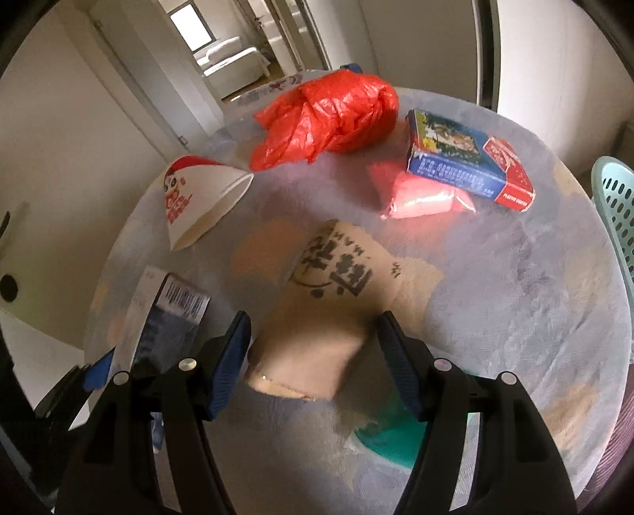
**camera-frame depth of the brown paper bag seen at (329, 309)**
10.3 cm

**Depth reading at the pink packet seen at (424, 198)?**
12.7 cm

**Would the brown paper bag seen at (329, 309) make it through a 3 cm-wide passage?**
no

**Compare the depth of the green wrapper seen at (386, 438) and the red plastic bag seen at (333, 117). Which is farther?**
the red plastic bag

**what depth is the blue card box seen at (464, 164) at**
10.8 cm

